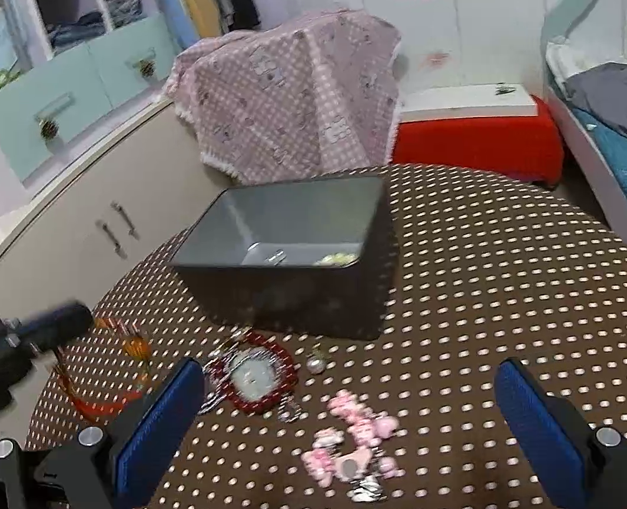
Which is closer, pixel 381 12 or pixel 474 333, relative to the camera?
pixel 474 333

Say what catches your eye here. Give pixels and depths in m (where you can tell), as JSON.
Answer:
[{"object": "orange-red string necklace", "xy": [113, 381]}, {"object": "pearl earring", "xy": [315, 362], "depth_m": 0.222}, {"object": "dark red bead bracelet", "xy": [255, 376]}]

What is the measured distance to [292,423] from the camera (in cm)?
20.1

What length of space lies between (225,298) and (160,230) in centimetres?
83.3

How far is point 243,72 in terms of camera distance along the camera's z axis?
95.1cm

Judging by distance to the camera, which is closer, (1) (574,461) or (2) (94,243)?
(1) (574,461)

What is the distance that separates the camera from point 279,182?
0.927 feet

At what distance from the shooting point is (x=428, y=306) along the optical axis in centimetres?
23.5

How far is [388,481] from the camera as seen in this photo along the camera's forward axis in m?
0.158

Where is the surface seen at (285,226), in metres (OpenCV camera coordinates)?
(-0.024, -0.024, 0.312)

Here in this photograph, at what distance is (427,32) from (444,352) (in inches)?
61.28

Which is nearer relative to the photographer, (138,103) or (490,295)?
(490,295)

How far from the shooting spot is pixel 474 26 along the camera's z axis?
121.8 centimetres

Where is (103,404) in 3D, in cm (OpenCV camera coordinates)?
(-17.8, 12.3, 24.9)

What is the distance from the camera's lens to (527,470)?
135 mm

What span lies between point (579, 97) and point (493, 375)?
1.269 metres

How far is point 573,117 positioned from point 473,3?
65.2 cm

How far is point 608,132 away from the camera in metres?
0.791
